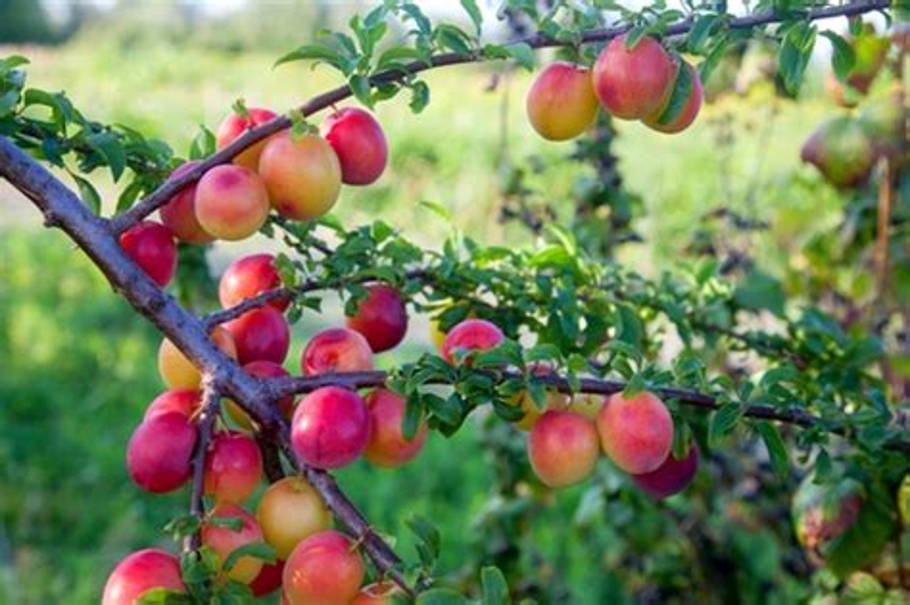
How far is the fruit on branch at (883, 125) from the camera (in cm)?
161.9
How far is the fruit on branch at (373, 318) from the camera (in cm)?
103.0
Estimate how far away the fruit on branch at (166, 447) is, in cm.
89.9
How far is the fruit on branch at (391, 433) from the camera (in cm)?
92.9
